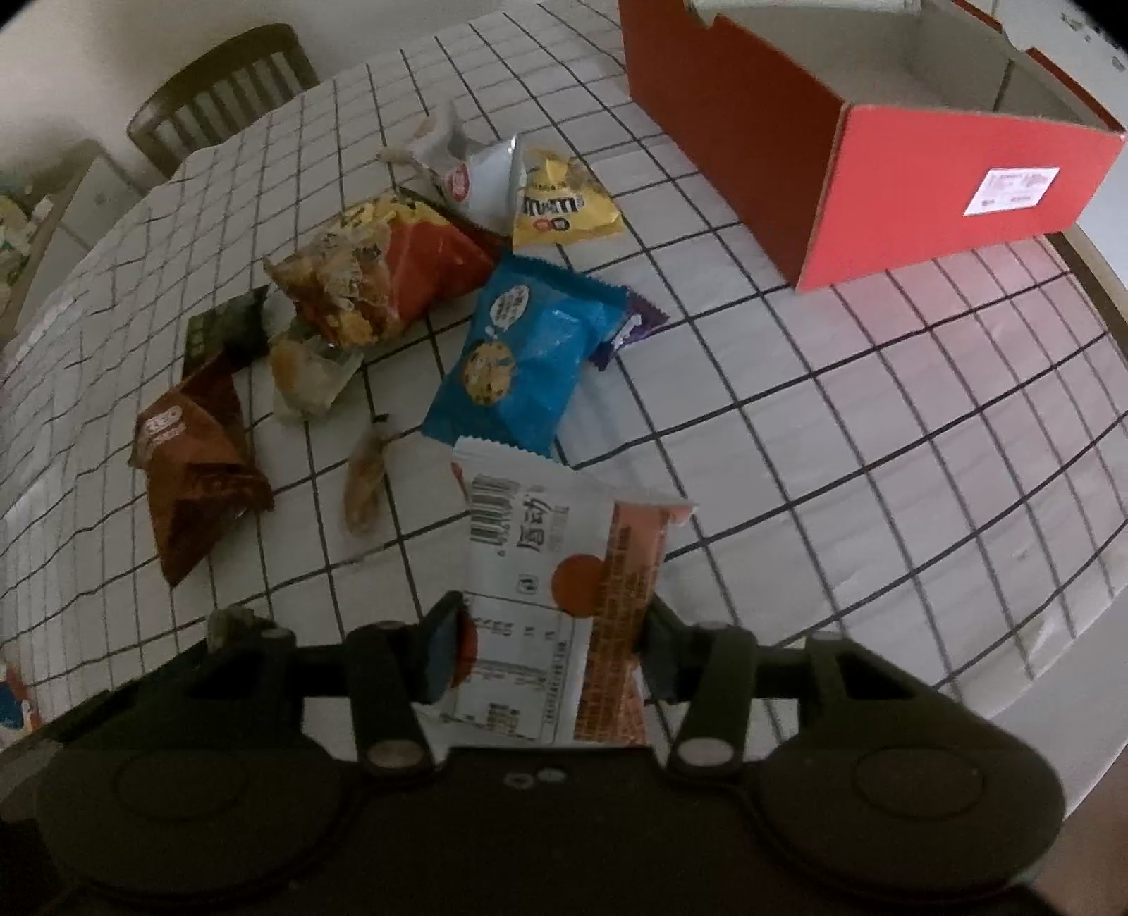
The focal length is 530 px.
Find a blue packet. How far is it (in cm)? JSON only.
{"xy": [542, 316], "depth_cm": 18.8}
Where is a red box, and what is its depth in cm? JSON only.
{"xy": [851, 134], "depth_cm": 12.8}
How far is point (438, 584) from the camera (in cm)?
20.5
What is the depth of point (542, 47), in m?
0.341
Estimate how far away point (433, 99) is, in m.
0.333
